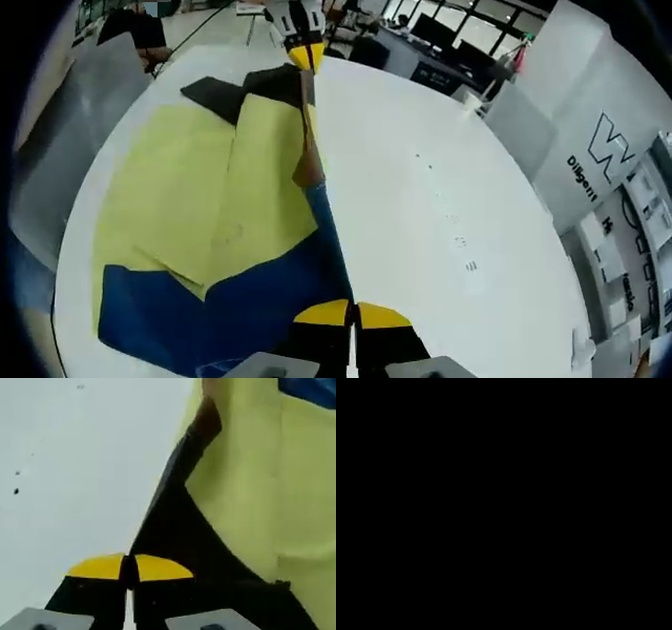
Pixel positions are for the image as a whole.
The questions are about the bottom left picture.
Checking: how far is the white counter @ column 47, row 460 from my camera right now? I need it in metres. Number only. 0.298
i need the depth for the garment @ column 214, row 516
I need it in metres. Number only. 0.204
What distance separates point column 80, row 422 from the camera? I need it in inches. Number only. 12.7
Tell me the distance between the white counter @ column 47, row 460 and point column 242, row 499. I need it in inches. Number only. 10.2
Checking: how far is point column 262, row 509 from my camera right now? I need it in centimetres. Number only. 20.6
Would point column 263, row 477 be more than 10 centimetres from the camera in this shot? Yes
